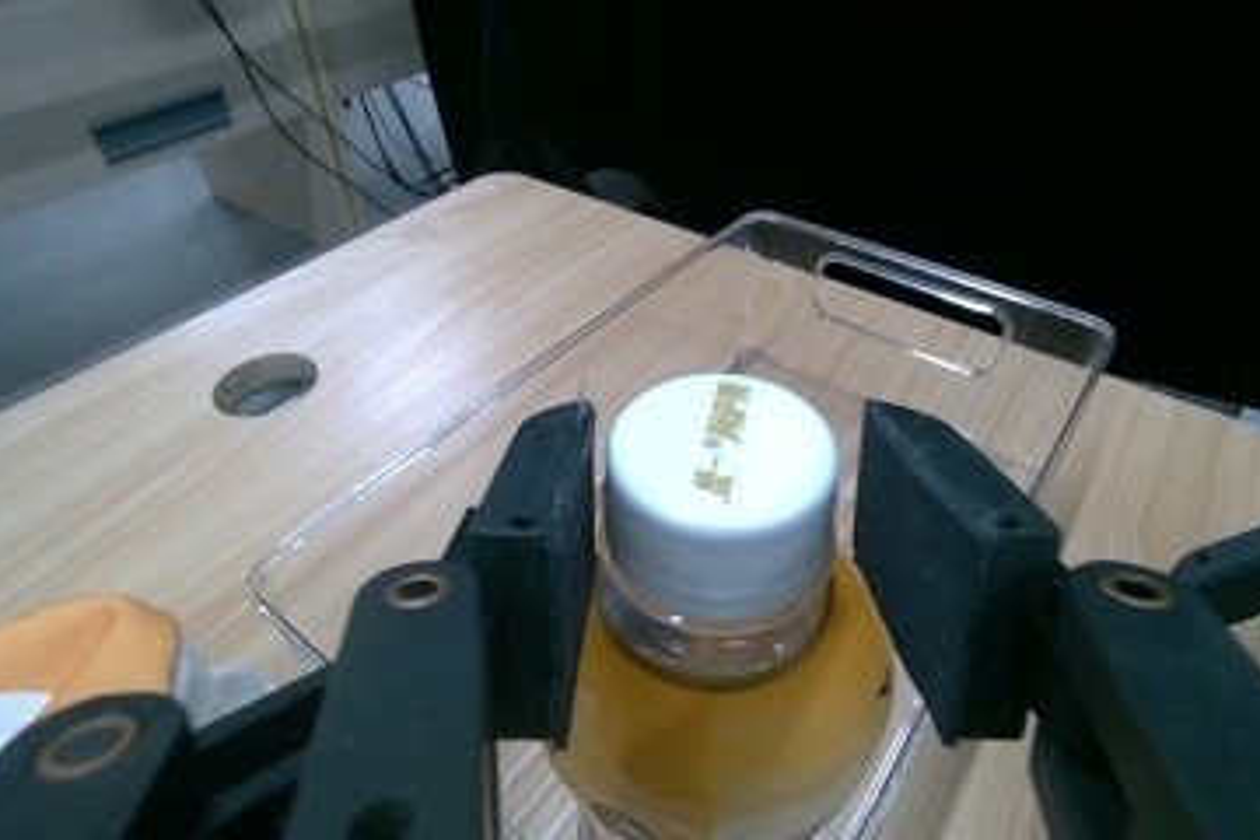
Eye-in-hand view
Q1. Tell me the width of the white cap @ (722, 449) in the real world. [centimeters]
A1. 2.7 centimeters

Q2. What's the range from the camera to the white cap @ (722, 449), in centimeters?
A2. 9.0 centimeters

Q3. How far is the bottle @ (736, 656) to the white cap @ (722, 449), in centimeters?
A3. 2.5 centimeters

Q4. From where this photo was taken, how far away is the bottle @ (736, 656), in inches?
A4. 3.6 inches

